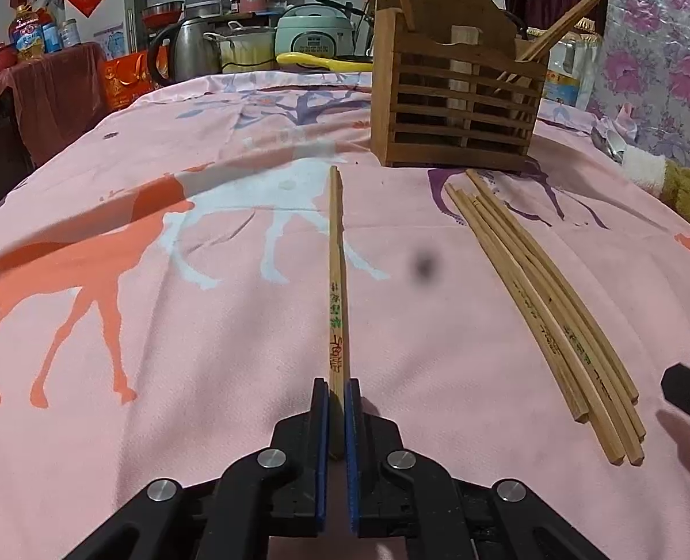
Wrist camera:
The z-distance from the camera to the brown slatted wooden holder at column 456, row 100 is 10.0 inches.
In camera coordinates, the single wooden chopstick at column 335, row 267 has a depth of 7.1 inches.
Pixel column 635, row 250 sits 8.7 inches from the camera.
In this image, the depth of pixel column 498, row 153 is roughly 11.3 inches.
